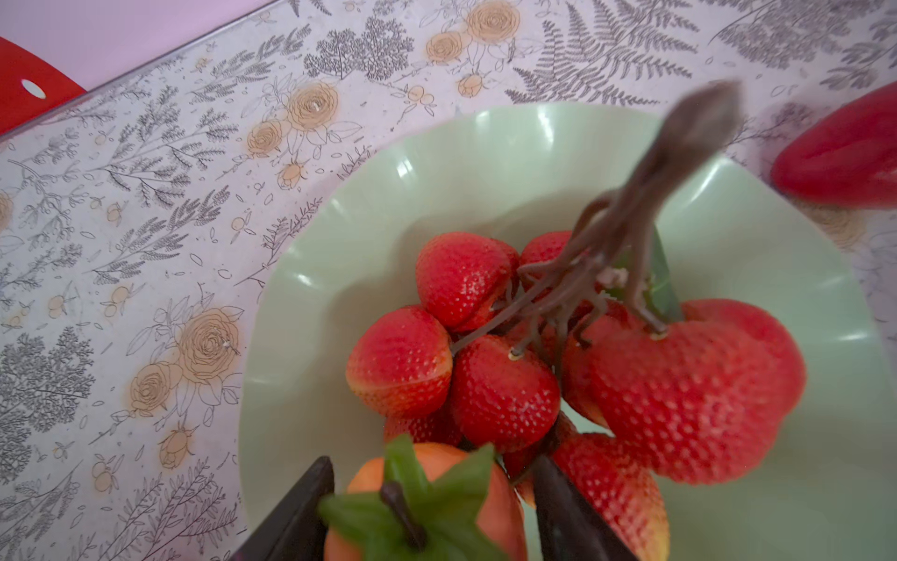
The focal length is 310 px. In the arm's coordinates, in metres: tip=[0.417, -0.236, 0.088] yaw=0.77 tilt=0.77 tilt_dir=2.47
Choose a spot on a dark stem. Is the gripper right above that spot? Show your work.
Dark stem: pixel (390, 492)
Where the gripper would land: (434, 472)
Error right in the image ≈ -0.006 m
Error up in the image ≈ 0.003 m
Image right, in the arm's axes = (cos(yaw), sin(yaw)) = (cos(0.77), sin(0.77)) = (0.718, 0.696)
Image up, in the arm's axes = (-sin(yaw), cos(yaw)) = (-0.696, 0.718)
Move = error right · image right + error up · image up = -0.006 · (0.718, 0.696) + 0.003 · (-0.696, 0.718) = (-0.006, -0.002) m
New position = tip + move = (0.417, -0.236) + (-0.006, -0.002) = (0.411, -0.238) m
Length of the move = √((-0.006)² + (-0.002)²) = 0.006 m
Lined up (within 0.02 m)? 0.006 < 0.02, so yes
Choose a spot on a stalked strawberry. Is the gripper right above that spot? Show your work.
Stalked strawberry: pixel (400, 359)
Where the gripper would land: (434, 472)
Error right in the image ≈ -0.011 m
Error up in the image ≈ 0.032 m
Image right, in the arm's axes = (cos(yaw), sin(yaw)) = (cos(0.77), sin(0.77)) = (0.718, 0.696)
Image up, in the arm's axes = (-sin(yaw), cos(yaw)) = (-0.696, 0.718)
Move = error right · image right + error up · image up = -0.011 · (0.718, 0.696) + 0.032 · (-0.696, 0.718) = (-0.030, 0.015) m
New position = tip + move = (0.417, -0.236) + (-0.030, 0.015) = (0.387, -0.221) m
Length of the move = √((-0.030)² + 0.015²) = 0.034 m
Lined up (within 0.02 m)? 0.034 ≥ 0.02, so no
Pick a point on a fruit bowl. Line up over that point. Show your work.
Fruit bowl: pixel (502, 174)
Where the gripper would land: (434, 472)
Error right in the image ≈ 0.031 m
Error up in the image ≈ 0.118 m
Image right, in the arm's axes = (cos(yaw), sin(yaw)) = (cos(0.77), sin(0.77)) = (0.718, 0.696)
Image up, in the arm's axes = (-sin(yaw), cos(yaw)) = (-0.696, 0.718)
Move = error right · image right + error up · image up = 0.031 · (0.718, 0.696) + 0.118 · (-0.696, 0.718) = (-0.060, 0.106) m
New position = tip + move = (0.417, -0.236) + (-0.060, 0.106) = (0.357, -0.130) m
Length of the move = √((-0.060)² + 0.106²) = 0.122 m
Lined up already (within 0.02 m)? 0.122 ≥ 0.02, so no
